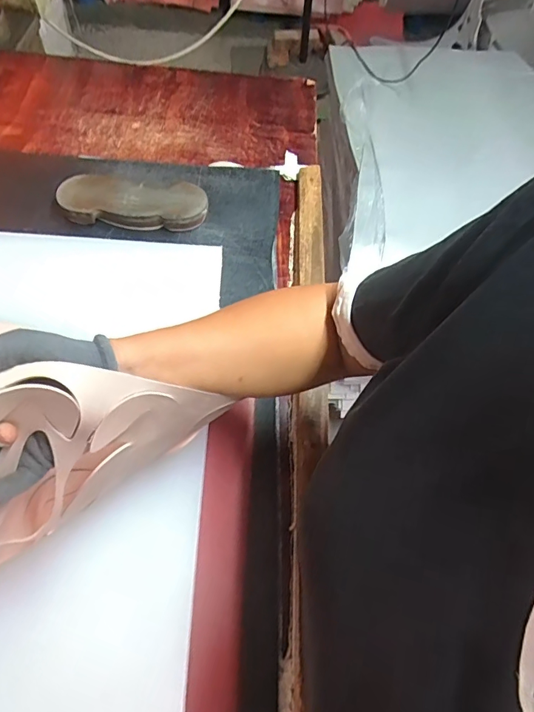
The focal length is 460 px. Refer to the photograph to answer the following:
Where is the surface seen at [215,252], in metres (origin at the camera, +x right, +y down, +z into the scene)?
(-0.068, -0.135, 0.590)

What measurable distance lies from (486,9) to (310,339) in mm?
2363

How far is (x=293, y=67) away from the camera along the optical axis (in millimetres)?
2208

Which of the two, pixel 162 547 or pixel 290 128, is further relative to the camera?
pixel 290 128

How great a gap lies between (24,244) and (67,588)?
0.40m

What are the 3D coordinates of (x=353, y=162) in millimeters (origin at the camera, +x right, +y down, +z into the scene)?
(211, -474, 1110)

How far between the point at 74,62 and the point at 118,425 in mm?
817

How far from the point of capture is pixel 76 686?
1.233 feet

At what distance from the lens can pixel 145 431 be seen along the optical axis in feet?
1.15

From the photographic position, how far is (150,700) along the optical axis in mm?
383

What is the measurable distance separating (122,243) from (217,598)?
1.360 ft

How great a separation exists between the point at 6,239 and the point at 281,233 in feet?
1.18

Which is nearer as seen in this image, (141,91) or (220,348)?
(220,348)

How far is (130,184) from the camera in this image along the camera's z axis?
63.2 cm

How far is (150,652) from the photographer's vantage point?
0.40 metres

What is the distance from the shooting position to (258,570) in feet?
1.43

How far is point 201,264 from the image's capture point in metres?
0.59

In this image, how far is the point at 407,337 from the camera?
28.8cm

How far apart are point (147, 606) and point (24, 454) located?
18.4cm

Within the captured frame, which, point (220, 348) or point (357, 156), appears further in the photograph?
point (357, 156)

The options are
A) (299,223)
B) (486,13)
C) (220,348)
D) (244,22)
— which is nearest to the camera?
(220,348)

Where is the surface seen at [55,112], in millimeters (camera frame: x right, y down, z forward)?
(-353, -406, 742)

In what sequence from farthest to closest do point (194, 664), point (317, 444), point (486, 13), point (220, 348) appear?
1. point (486, 13)
2. point (317, 444)
3. point (194, 664)
4. point (220, 348)
